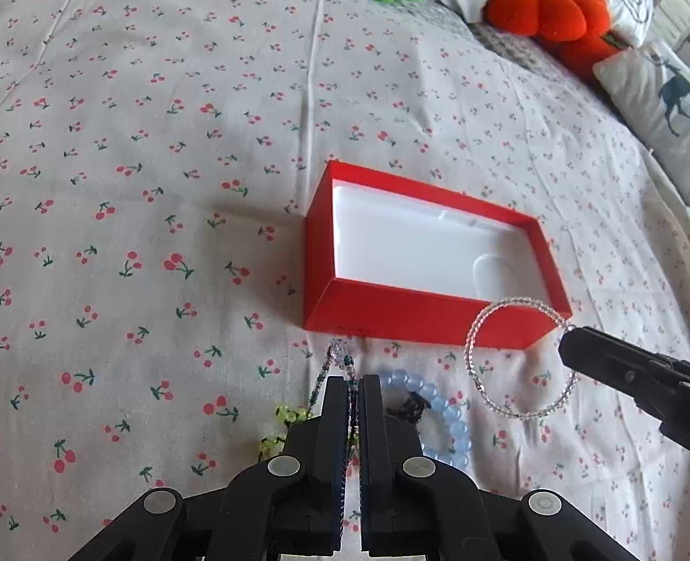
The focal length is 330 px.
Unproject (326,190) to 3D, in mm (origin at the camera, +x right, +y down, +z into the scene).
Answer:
(-11, -55, 240)

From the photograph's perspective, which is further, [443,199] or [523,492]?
[443,199]

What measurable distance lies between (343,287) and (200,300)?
8.4 centimetres

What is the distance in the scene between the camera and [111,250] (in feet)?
0.686

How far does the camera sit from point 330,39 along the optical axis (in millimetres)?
386

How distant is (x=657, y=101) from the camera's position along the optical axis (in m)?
0.595

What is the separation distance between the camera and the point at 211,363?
0.665 feet

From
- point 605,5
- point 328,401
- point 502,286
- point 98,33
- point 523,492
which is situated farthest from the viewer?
point 605,5

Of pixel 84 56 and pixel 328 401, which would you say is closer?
pixel 328 401

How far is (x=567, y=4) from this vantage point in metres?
0.598

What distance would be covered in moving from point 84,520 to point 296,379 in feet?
0.472

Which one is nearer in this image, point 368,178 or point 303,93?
point 368,178

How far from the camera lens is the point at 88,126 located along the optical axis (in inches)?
9.74

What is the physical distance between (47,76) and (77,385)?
29.8 centimetres

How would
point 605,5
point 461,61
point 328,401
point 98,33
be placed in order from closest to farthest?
point 328,401
point 98,33
point 461,61
point 605,5

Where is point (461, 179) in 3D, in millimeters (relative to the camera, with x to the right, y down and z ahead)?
(109, -95, 355)

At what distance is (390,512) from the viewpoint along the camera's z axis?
6.8cm

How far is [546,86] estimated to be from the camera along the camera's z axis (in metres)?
0.540

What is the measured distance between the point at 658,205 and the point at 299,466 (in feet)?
2.258

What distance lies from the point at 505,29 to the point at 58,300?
929 millimetres

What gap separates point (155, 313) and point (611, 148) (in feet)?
2.189

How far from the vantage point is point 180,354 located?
0.198m

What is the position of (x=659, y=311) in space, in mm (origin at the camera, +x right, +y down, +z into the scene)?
(399, 40, 387)
